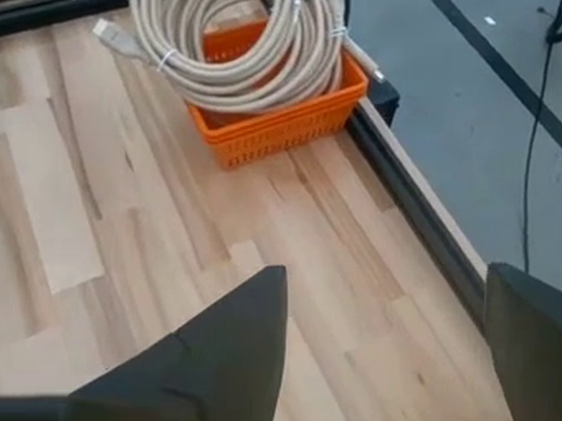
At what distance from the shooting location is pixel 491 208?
1.463 metres

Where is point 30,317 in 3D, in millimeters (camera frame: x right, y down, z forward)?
(-187, 81, 430)

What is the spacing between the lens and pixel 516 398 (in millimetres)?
88

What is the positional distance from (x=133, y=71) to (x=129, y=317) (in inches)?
10.33

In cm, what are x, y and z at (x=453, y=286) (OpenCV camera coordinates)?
(14.7, 6.5, 44.3)

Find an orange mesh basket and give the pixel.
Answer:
(275, 137)

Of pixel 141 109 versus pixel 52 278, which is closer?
pixel 52 278

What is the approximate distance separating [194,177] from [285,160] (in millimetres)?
84

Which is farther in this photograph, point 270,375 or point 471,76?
point 471,76

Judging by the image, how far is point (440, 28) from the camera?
72.42 inches

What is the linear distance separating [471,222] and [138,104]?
1129 mm

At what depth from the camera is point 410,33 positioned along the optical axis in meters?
1.819

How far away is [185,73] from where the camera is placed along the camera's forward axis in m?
0.432

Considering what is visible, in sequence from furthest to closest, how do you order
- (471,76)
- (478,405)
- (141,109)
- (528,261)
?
1. (471,76)
2. (528,261)
3. (141,109)
4. (478,405)

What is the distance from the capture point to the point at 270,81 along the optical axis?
0.438m

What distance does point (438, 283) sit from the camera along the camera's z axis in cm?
44.6

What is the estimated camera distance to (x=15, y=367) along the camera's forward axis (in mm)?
411

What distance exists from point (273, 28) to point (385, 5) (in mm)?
1626
